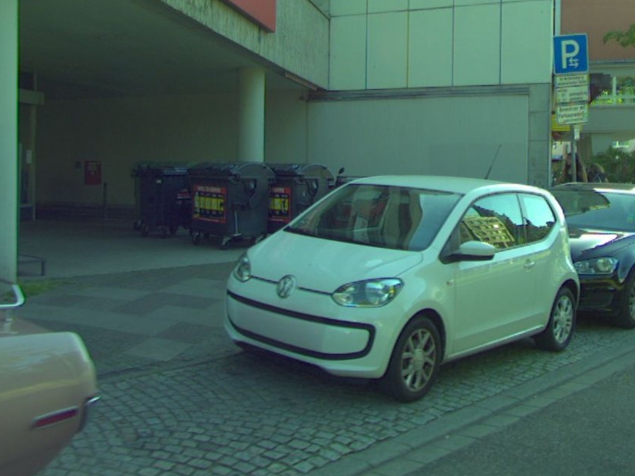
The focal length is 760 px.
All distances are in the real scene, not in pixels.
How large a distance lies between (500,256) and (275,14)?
10.2m

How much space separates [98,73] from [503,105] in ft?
33.2

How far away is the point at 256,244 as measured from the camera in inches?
235

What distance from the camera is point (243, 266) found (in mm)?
5964

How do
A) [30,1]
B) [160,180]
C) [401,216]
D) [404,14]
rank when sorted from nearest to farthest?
[401,216], [30,1], [160,180], [404,14]

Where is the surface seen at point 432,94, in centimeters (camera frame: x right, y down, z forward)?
(294, -362, 2024)

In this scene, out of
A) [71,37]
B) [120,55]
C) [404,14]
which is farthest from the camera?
[404,14]

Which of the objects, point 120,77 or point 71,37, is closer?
point 71,37

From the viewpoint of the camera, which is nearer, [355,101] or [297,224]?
[297,224]

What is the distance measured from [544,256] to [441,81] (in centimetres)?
1427

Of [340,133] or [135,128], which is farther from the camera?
[135,128]

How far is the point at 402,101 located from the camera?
20.5 meters

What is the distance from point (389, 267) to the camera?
5.29 meters

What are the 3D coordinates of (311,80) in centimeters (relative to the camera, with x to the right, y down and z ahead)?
(-19, -395, 1979)

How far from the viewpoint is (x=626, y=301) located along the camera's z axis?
8308 mm

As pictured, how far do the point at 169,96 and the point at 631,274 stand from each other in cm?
1671

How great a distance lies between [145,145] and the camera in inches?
906

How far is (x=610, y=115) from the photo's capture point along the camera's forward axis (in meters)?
49.0

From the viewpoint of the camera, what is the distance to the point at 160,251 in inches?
461

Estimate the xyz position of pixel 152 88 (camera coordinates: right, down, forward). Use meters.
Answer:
(-4.79, -4.17, 21.51)

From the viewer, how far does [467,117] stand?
65.7 feet

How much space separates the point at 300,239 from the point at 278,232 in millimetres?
297

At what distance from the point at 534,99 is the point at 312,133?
5.74 metres
